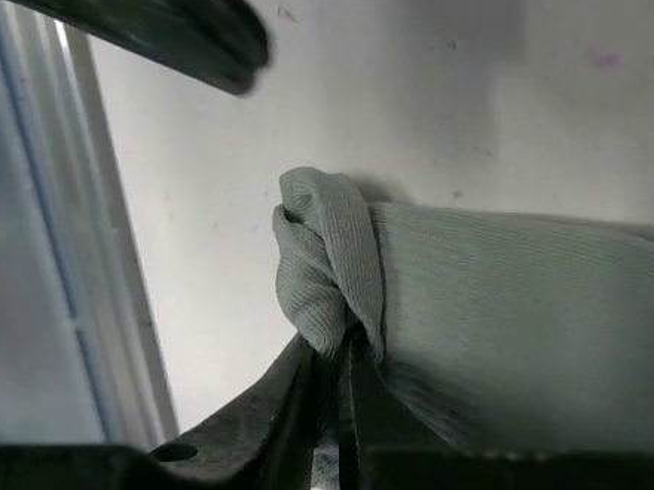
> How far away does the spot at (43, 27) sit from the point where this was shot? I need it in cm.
23.8cm.
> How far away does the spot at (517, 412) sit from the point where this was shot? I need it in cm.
11.7cm.
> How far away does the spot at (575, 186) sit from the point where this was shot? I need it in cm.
10.3cm.
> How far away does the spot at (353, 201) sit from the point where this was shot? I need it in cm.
13.4cm.
